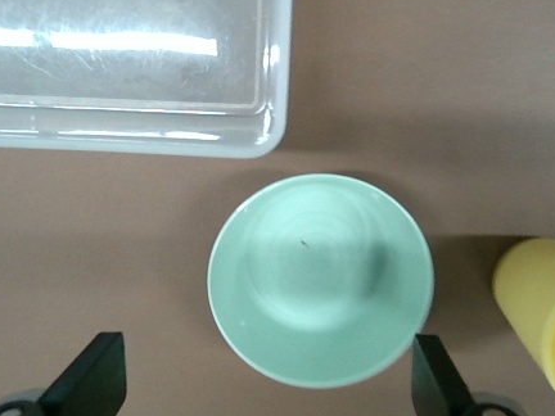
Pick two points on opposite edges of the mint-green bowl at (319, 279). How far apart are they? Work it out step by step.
True size ≈ 11.9 cm
Edges: (208, 281), (432, 281)
Size in pixels = 432 - 208 = 224 px
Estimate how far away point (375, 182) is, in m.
0.300
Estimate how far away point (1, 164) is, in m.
0.290
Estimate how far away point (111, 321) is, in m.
0.309
